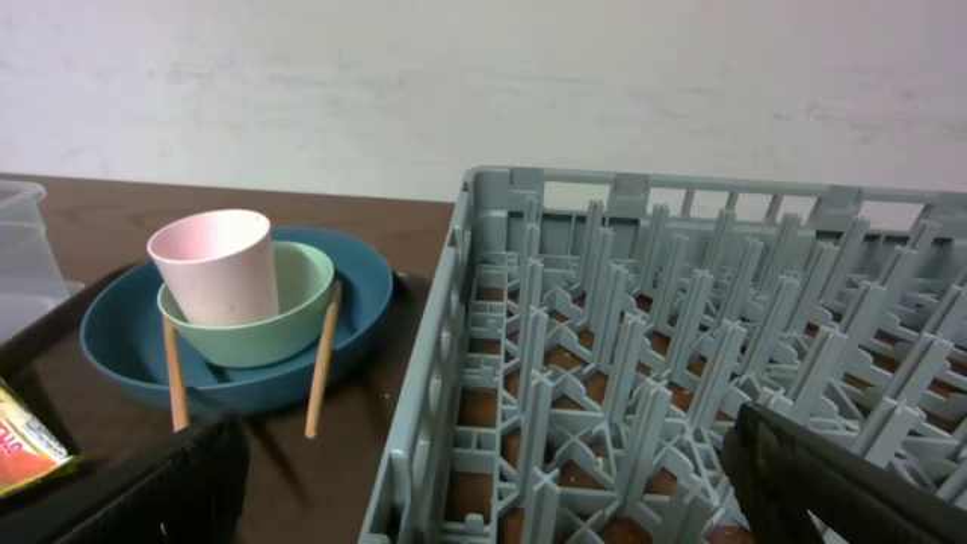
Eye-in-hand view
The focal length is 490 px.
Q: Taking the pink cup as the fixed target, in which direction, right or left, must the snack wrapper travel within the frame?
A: right
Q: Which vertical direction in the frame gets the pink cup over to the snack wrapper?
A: down
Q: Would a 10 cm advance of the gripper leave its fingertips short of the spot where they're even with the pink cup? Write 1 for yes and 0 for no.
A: 1
